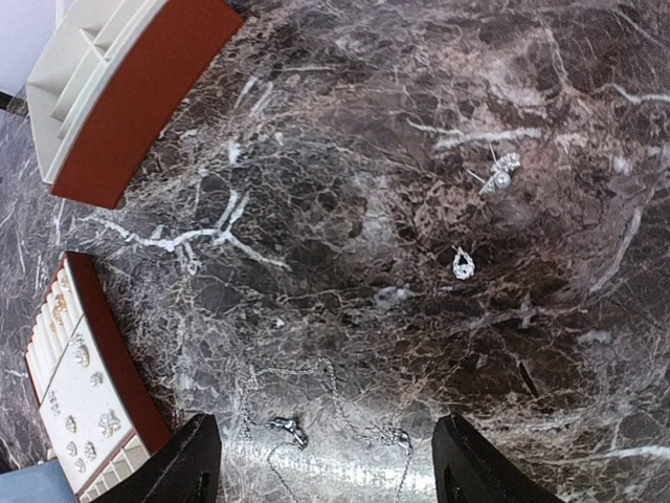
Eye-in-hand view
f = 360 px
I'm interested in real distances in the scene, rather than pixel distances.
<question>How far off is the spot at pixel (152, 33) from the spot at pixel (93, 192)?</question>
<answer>It's about 4.7 in.</answer>
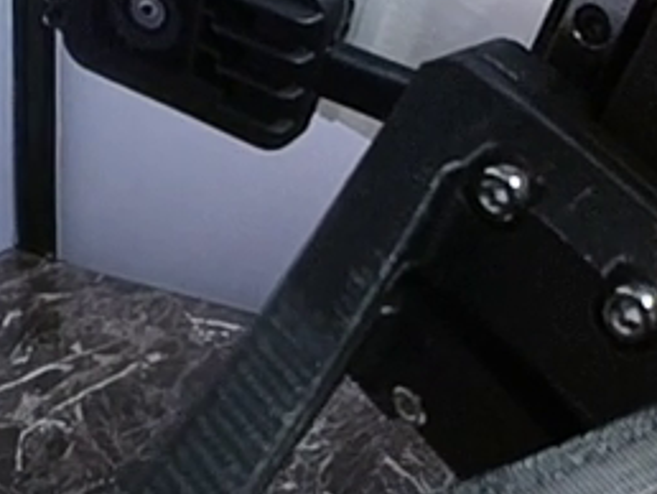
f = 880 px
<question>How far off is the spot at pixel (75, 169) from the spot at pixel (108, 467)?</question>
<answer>It's about 16.1 in.</answer>
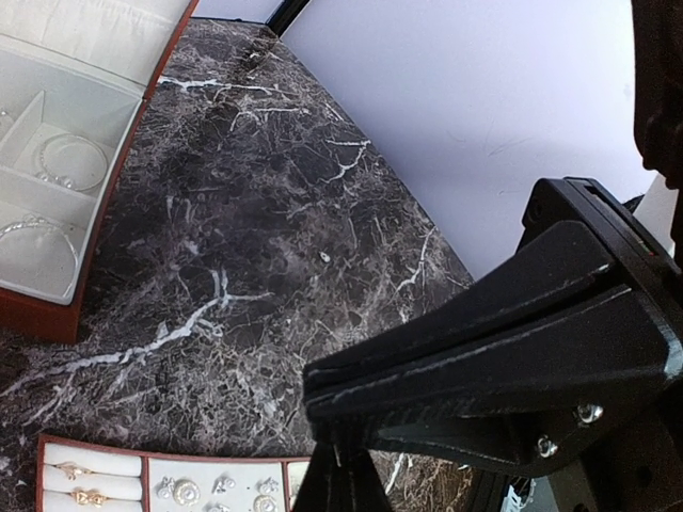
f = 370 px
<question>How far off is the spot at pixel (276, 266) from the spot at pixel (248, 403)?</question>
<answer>It's about 5.0 in.</answer>
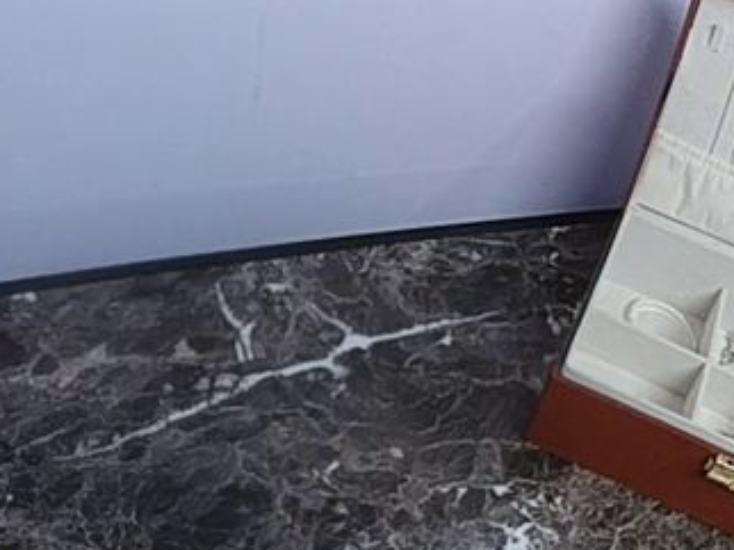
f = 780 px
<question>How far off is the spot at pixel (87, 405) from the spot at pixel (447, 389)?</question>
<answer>It's about 8.3 in.</answer>
